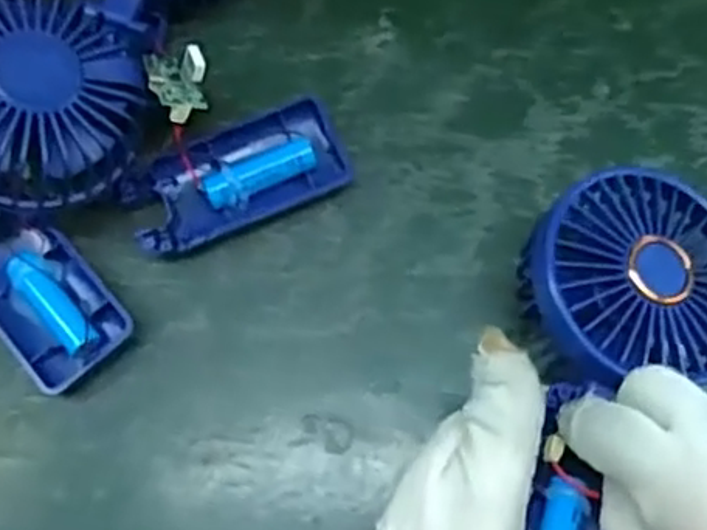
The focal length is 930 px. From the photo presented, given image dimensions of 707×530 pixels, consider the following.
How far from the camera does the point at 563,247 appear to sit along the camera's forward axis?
13.67 inches

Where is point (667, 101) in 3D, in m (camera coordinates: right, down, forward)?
(0.144, -0.075, 0.426)

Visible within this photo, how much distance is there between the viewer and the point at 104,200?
407mm

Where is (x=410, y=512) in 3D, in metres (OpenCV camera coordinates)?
(0.018, 0.080, 0.301)

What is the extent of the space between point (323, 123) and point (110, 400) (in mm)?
151

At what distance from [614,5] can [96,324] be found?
0.911 ft

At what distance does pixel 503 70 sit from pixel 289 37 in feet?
0.330

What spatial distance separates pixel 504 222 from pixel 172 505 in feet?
0.607

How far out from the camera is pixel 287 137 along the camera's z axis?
1.368 ft

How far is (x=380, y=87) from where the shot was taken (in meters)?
0.433

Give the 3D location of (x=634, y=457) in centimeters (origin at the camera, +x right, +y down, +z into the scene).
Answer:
(8.6, 5.9, 28.1)

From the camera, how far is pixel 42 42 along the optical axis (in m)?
0.368

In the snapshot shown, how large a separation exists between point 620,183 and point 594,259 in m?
0.035

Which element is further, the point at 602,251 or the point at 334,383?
the point at 334,383

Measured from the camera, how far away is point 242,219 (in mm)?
407

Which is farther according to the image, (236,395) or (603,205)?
(236,395)

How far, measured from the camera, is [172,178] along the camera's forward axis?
41.4 cm

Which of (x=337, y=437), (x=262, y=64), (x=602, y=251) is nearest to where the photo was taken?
(x=602, y=251)

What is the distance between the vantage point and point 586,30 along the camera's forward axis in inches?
17.15

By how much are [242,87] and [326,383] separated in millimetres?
142

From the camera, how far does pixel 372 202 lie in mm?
414

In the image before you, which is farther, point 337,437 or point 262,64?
point 262,64

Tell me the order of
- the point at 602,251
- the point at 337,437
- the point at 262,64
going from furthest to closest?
the point at 262,64 > the point at 337,437 > the point at 602,251
